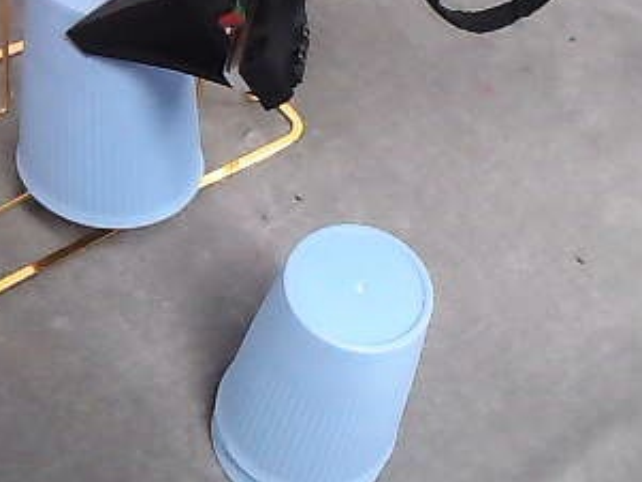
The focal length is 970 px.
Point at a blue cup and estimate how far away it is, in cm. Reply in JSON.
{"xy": [314, 389], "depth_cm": 36.8}
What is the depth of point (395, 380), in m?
0.377
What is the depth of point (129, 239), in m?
0.492
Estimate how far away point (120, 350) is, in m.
0.460
